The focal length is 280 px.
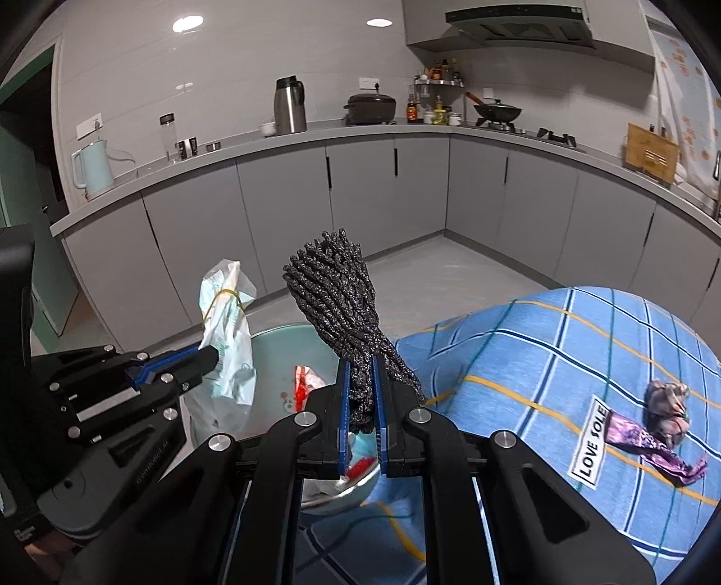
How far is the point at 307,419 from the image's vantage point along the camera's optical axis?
0.08m

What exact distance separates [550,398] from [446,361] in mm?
138

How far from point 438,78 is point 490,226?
1.25 m

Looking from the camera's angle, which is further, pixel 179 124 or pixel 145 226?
pixel 179 124

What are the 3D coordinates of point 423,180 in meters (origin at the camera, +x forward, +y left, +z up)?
(1.486, -0.385, 0.665)

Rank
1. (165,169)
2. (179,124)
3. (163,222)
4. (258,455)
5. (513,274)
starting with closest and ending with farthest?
(258,455) < (165,169) < (163,222) < (179,124) < (513,274)

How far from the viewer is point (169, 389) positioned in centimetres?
10.9

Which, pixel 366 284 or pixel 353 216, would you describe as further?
pixel 353 216

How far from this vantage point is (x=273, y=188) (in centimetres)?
105.0

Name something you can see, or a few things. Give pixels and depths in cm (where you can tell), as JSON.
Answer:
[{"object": "purple wrapper", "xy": [625, 431]}, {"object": "red wrapper", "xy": [304, 383], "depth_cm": 35.8}, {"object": "bag", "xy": [225, 315], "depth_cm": 18.0}, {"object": "blue checked tablecloth", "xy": [563, 341], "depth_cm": 24.9}, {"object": "pale kettle", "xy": [94, 168]}]

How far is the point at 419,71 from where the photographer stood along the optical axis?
164.9 centimetres

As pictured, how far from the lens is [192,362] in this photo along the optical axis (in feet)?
0.46

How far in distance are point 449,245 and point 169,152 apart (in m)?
1.68

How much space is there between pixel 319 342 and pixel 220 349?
0.616 feet

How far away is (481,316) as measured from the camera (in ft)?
1.16

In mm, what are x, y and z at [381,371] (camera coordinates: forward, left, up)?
(107, -10, -30)

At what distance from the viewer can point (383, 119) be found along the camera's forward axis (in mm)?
1362

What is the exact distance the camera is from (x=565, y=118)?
111.8 cm
